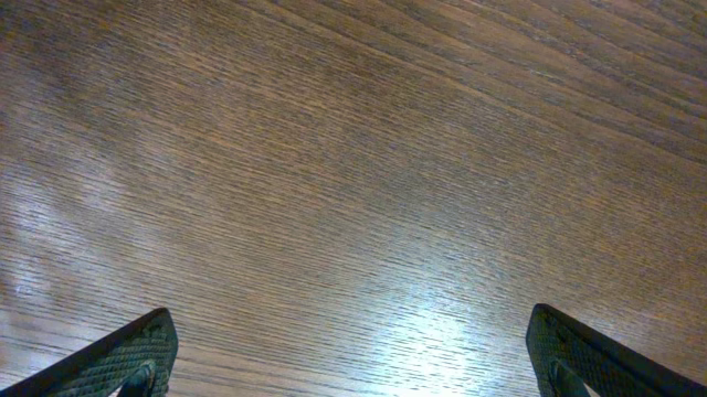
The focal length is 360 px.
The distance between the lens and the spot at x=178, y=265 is 145 mm.
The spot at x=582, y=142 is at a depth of 133 mm.
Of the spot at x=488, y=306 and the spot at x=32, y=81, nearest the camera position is the spot at x=32, y=81.
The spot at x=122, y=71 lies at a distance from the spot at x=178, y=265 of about 75 mm.
